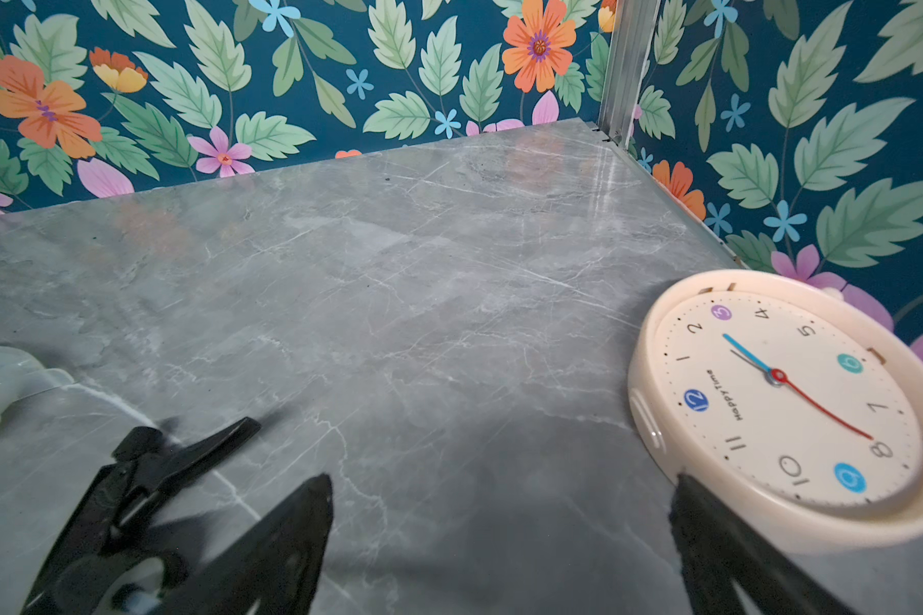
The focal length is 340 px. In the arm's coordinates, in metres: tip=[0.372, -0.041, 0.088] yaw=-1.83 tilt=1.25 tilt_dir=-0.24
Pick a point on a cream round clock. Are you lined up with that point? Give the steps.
Cream round clock: at (787, 402)
Where the gripper would land if lowered vertically: (502, 560)
Offset right in the image ≈ 0.129 m
Offset up in the image ≈ 0.049 m
Image right, in the arm's axes = (cos(yaw), sin(yaw)) = (cos(-1.83), sin(-1.83)) = (-0.256, -0.967)
Image up, in the arm's axes = (-sin(yaw), cos(yaw)) = (0.967, -0.256)
Move = offset right × image right + offset up × image up = 0.129 × (-0.256, -0.967) + 0.049 × (0.967, -0.256) = (0.014, -0.137) m
Target = tip + move = (0.372, -0.041) + (0.014, -0.137) = (0.386, -0.178) m
Length of the move = √(0.014² + (-0.137)²) = 0.138 m
Lined up (within 0.02 m)? 0.138 ≥ 0.02, so no
